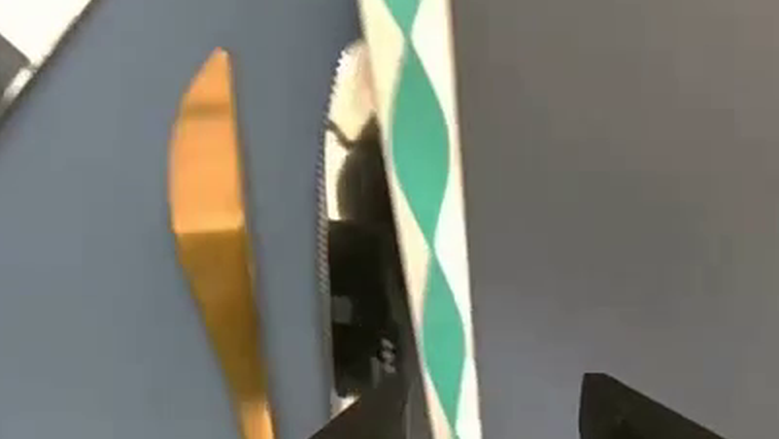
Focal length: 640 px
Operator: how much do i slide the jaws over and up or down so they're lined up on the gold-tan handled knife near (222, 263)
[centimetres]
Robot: 5.6 left / 1.7 up
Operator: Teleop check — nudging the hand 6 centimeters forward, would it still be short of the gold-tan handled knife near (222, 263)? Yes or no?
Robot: no
